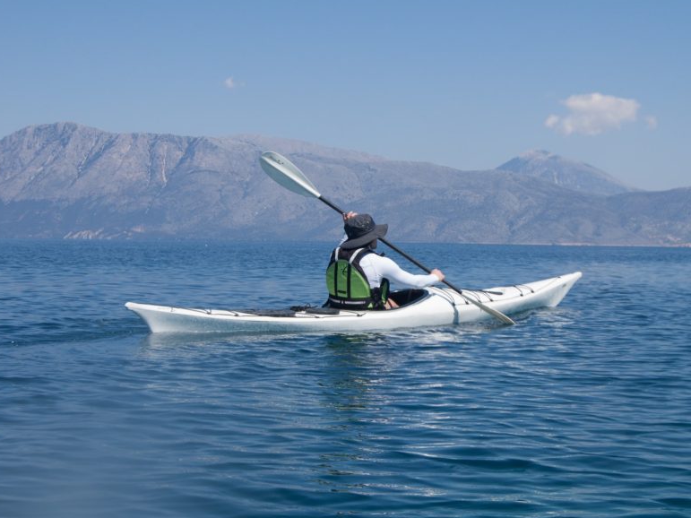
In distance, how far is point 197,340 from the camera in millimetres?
15851

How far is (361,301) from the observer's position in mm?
16793

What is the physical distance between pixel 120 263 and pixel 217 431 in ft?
190

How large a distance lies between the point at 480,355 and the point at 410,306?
3181 millimetres

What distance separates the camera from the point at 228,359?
1389cm

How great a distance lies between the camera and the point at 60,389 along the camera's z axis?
11324mm

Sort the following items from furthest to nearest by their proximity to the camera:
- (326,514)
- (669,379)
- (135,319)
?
(135,319), (669,379), (326,514)

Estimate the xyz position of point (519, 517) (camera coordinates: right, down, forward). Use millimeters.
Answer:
(1312, 1954, 6349)

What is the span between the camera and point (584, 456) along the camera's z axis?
804 centimetres

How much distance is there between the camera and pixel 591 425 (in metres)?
9.43

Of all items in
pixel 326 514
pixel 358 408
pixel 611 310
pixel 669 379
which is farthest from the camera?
pixel 611 310

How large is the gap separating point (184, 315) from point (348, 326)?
314cm

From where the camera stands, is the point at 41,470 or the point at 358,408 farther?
the point at 358,408

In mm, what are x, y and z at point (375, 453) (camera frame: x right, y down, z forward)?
(295, 1885, 8204)

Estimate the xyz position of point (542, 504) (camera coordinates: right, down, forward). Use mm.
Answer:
(1558, 1939, 6638)

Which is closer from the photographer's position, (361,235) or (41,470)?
(41,470)

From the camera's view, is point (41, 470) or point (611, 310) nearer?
point (41, 470)

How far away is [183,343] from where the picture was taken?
1545cm

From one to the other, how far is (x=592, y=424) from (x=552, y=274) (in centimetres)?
4907

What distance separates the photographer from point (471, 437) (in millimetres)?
8861

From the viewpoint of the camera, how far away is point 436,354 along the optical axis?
48.8 ft

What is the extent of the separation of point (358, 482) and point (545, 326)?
13.2 metres

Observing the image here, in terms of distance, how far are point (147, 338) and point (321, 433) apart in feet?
26.1
